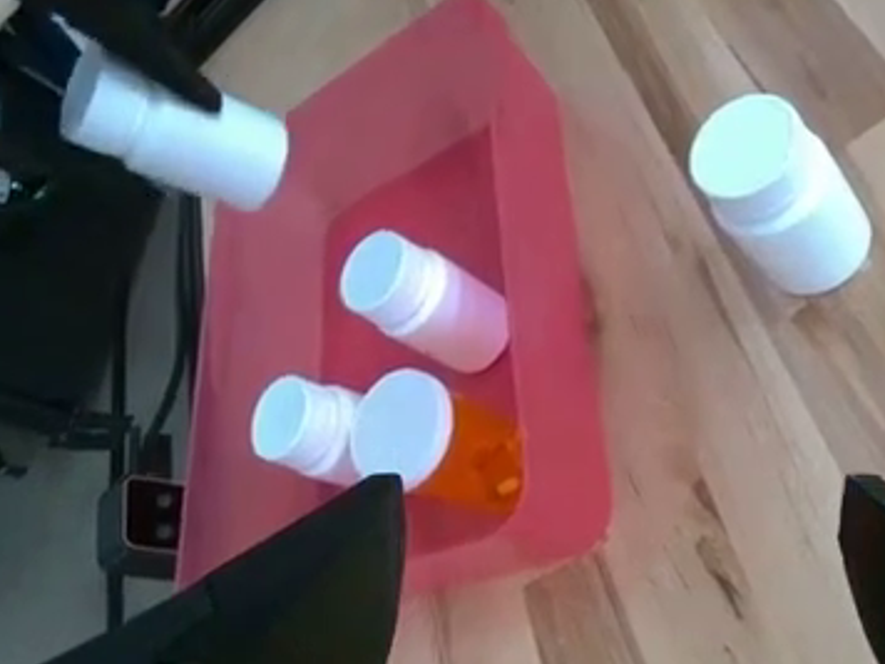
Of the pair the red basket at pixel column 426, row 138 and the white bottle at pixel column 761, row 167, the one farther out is the red basket.
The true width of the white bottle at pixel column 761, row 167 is 4 centimetres.
